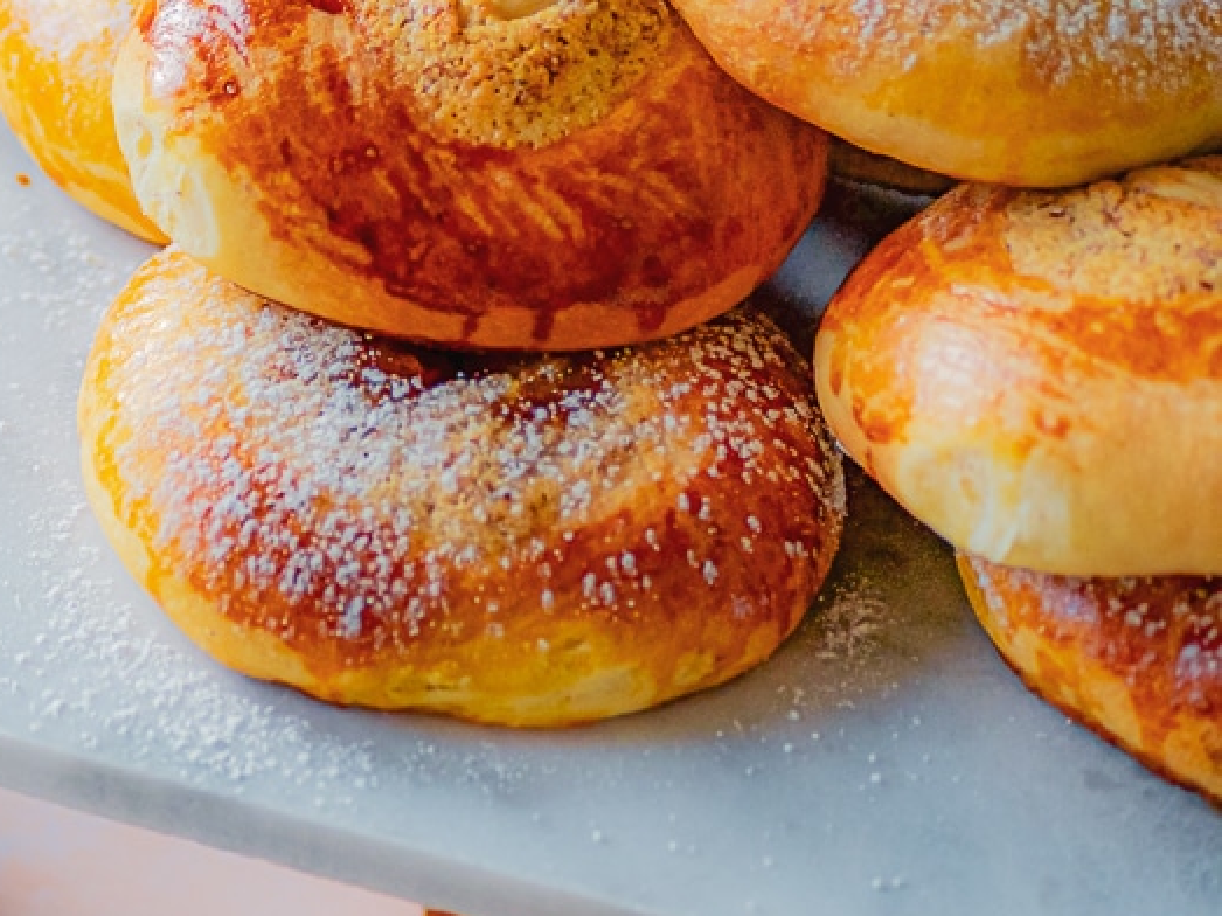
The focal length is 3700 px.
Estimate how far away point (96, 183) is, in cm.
45.9
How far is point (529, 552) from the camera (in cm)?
42.1
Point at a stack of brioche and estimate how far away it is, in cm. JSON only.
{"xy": [417, 265], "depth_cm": 41.9}
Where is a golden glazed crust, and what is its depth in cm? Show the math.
Location: (459, 505)
Edges: (87, 456), (830, 554)
Span in the image = √((830 - 87)² + (554 - 456)²) = 749 px
True span ≈ 8.6 cm
Depth = focal length · true span / span in the image = 3700 · 8.6 / 749 = 42.5 cm
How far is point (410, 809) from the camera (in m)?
0.414
